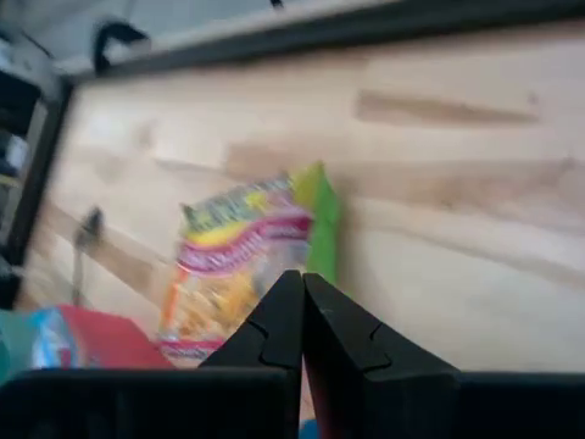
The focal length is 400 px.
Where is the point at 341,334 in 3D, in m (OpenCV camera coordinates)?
(0.008, 0.020, 0.069)

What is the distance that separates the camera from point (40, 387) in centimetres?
3.2

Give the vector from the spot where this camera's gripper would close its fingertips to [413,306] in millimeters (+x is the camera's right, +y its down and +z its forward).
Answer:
(61, 27, 104)

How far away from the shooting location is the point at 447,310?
0.203m

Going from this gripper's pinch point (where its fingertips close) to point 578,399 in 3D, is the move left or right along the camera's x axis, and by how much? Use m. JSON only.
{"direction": "right", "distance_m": 0.023}

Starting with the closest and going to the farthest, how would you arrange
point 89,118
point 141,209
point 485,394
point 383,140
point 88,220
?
point 485,394 → point 383,140 → point 141,209 → point 88,220 → point 89,118

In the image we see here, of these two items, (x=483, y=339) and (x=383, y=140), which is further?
(x=383, y=140)

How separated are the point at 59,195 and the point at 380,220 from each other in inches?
21.54

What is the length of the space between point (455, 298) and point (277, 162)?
159 mm

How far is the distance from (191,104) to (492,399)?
40.4 centimetres

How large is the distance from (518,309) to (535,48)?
128 mm

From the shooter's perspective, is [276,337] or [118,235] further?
[118,235]

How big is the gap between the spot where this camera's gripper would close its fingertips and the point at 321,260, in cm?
11.3

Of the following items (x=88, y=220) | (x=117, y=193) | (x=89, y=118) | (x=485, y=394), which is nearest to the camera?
(x=485, y=394)

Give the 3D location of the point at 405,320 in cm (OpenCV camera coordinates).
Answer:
(5.9, 5.3, 21.4)

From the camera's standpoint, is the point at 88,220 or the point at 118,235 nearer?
the point at 118,235

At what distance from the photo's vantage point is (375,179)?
0.802 ft

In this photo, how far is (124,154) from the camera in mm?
472

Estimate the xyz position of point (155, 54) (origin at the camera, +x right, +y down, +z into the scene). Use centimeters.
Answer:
(-15.5, -18.7, 43.8)

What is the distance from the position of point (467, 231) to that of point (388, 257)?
44 mm

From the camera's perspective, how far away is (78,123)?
0.603 m

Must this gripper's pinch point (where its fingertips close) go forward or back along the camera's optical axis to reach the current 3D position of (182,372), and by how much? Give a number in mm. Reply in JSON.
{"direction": "back", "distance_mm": 73}

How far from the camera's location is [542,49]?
7.92 inches

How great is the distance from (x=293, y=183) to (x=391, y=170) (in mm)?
59

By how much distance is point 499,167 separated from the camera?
0.202 meters

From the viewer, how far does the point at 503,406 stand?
0.037 m

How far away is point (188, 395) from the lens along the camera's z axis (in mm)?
34
